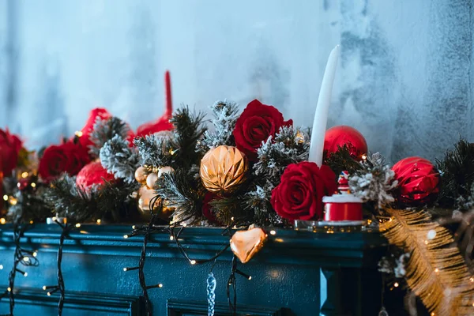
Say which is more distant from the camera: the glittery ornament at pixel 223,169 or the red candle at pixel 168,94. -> red candle
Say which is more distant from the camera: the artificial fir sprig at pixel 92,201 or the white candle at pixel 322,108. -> artificial fir sprig
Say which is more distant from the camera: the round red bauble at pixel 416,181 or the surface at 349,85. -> surface at 349,85
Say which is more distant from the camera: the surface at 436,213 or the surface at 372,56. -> surface at 372,56
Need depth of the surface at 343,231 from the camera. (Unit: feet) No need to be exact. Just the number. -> 4
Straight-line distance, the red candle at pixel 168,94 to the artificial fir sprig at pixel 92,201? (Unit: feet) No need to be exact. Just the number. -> 1
